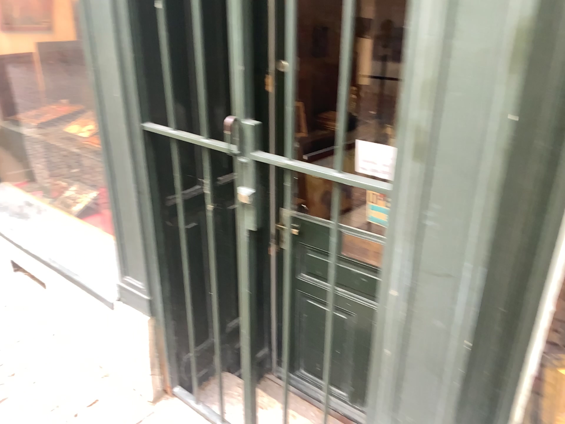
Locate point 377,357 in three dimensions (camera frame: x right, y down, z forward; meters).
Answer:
(0.23, 0.34, 1.08)

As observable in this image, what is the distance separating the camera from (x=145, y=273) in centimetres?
163

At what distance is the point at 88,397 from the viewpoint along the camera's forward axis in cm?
184

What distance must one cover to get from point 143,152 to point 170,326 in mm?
742

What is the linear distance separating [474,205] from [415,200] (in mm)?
107

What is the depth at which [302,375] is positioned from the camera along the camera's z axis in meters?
2.31

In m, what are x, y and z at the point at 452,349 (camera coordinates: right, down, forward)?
(0.36, 0.28, 0.96)

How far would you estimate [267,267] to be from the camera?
2182mm

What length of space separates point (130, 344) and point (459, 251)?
52.9 inches

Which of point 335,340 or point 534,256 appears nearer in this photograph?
point 534,256

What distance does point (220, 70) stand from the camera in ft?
3.73

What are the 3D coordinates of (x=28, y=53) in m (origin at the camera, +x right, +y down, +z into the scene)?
(-1.45, -0.93, 2.74)

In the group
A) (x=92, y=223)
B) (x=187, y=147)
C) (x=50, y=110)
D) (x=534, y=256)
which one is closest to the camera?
(x=534, y=256)

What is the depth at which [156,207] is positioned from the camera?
159 centimetres

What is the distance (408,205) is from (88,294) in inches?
56.2

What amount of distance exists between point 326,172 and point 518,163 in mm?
411

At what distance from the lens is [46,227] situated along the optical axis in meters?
2.25

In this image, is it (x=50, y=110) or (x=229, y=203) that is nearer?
(x=229, y=203)

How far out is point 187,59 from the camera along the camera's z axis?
1325mm

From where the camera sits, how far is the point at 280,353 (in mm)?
2395

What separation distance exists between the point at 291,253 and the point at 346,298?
1.04 ft

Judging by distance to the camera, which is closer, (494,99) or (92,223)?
(494,99)

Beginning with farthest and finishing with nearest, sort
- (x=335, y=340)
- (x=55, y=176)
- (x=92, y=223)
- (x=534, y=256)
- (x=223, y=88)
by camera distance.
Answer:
1. (x=55, y=176)
2. (x=92, y=223)
3. (x=335, y=340)
4. (x=223, y=88)
5. (x=534, y=256)
